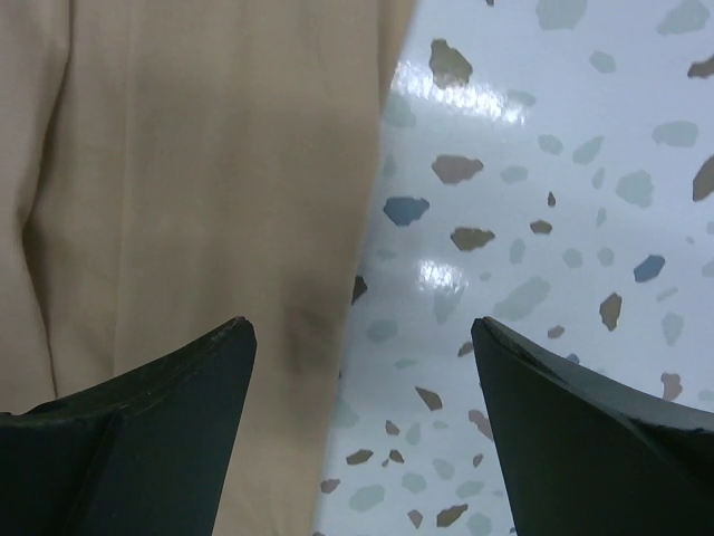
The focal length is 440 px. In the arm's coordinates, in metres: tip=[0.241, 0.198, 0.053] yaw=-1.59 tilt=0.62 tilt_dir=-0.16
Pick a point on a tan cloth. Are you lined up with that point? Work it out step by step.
Tan cloth: pixel (190, 147)
Spot straight below the gripper: (353, 292)
Gap right in the picture ~ -0.060 m
Gap up in the picture ~ 0.059 m
Picture right, in the arm's axes = (cos(yaw), sin(yaw)) = (cos(-1.59), sin(-1.59)) = (-0.019, -1.000)
Picture up, in the arm's axes = (-sin(yaw), cos(yaw)) = (1.000, -0.019)
Move = gap right * picture right + gap up * picture up = -0.060 * (-0.019, -1.000) + 0.059 * (1.000, -0.019) = (0.060, 0.059) m
Goal = tip + move = (0.241, 0.198) + (0.060, 0.059) = (0.301, 0.257) m
Distance to move = sqrt(0.060**2 + 0.059**2) = 0.084 m
Lined up (within 0.02 m)? 0.084 >= 0.02, so no
